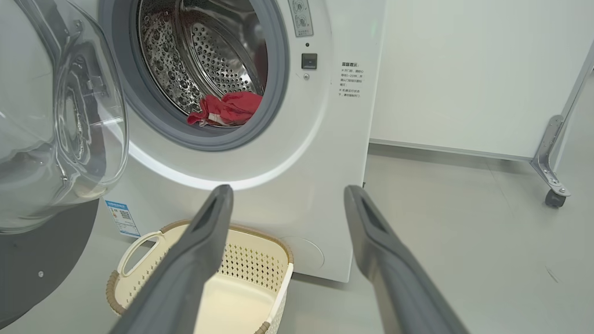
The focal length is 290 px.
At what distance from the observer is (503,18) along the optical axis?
0.795 meters

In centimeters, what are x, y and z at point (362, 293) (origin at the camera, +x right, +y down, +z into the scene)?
(13.7, 26.6, 59.3)

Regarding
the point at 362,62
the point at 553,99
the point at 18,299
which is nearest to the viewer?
the point at 18,299

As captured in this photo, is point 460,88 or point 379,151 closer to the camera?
point 460,88

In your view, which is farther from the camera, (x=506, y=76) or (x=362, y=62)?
(x=506, y=76)

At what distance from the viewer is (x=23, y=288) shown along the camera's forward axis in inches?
9.83

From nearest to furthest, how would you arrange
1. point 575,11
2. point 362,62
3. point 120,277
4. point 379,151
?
1. point 362,62
2. point 120,277
3. point 575,11
4. point 379,151

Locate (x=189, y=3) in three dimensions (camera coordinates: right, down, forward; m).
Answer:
(-0.273, -0.413, 0.730)

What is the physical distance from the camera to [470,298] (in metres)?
0.591

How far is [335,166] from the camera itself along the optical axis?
44.9 centimetres

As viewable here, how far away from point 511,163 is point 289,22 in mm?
1080

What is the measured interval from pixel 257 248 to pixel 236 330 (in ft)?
0.510

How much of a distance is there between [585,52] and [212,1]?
97.3 cm

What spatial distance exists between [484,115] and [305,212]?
0.748 meters

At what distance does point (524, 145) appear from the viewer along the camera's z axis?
0.956m

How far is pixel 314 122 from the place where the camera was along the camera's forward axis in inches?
17.12

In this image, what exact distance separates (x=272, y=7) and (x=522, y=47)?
78.9 centimetres

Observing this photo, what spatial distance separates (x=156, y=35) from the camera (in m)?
0.683

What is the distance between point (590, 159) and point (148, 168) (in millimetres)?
1534

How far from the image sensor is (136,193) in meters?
0.576

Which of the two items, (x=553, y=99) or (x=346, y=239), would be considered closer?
(x=346, y=239)

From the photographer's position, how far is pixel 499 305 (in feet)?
1.906

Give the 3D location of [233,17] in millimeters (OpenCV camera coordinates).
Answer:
(-158, -367, 718)
